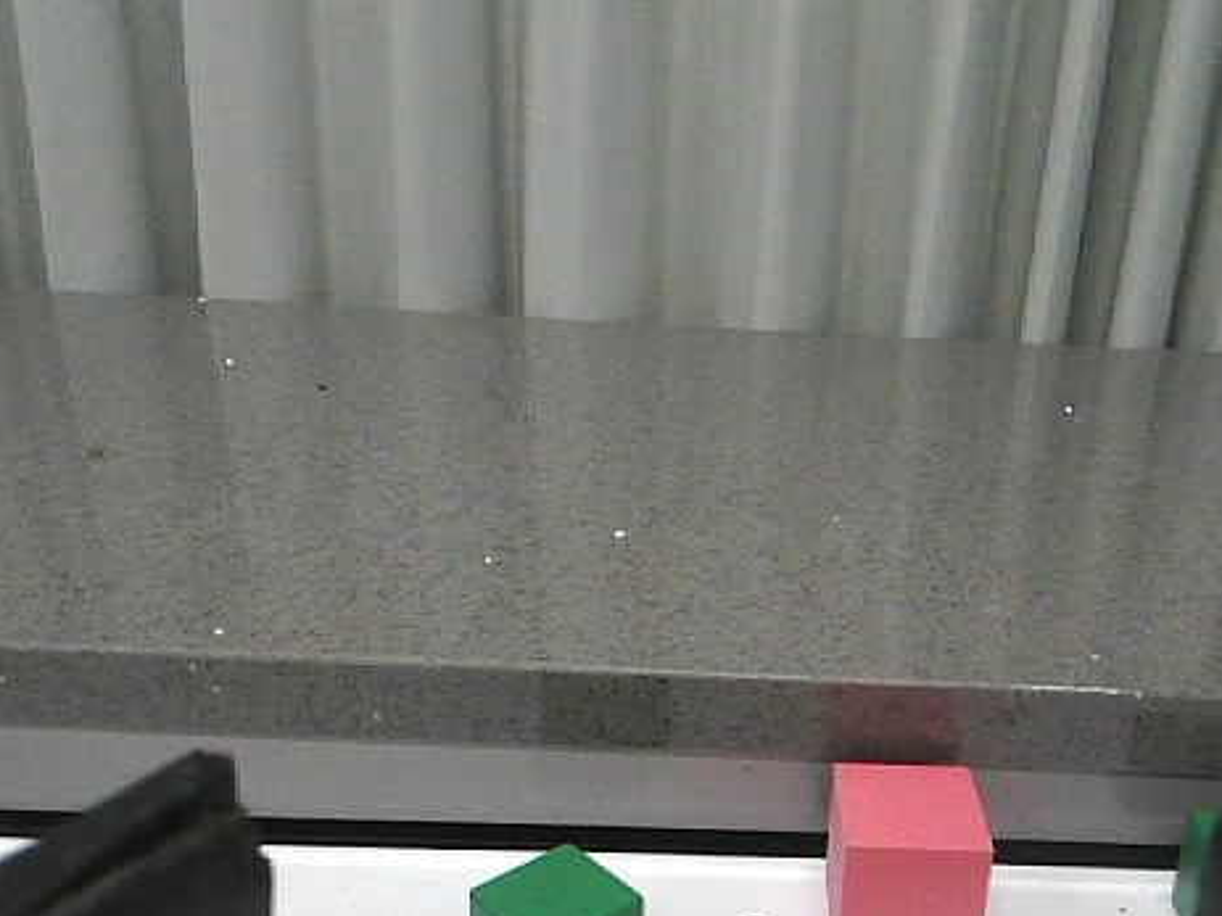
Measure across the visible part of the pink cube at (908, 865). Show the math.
Actual size: about 6.2 cm
Edge pixels: (830, 863), (988, 869)
Size in the image = sqrt((988 - 830)^2 + (869 - 863)^2) = 158 px
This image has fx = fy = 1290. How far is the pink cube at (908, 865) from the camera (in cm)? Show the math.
Distance = focal length * actual size / size in the image = 1290 * 6.2 / 158 = 50.6 cm
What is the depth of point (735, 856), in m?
0.59
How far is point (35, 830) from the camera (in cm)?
59.3
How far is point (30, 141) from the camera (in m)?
1.07
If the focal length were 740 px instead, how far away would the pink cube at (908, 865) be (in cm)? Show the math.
Distance = focal length * actual size / size in the image = 740 * 6.2 / 158 = 29.0 cm
